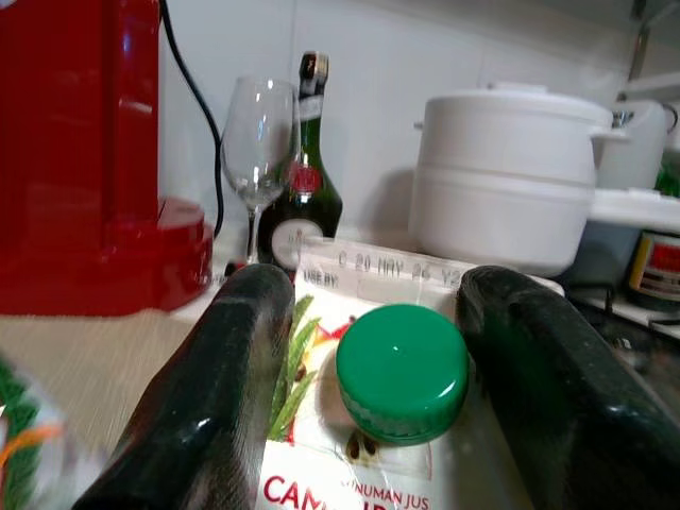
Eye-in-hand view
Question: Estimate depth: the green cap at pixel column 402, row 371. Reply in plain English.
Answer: Looks like 8 cm.

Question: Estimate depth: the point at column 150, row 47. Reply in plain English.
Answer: Looks like 33 cm.

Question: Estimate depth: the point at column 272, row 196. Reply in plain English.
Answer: Looks like 45 cm.

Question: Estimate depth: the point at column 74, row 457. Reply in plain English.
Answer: Looks like 14 cm.

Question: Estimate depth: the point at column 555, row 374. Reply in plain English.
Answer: Looks like 6 cm.

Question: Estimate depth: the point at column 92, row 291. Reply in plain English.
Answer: Looks like 32 cm.

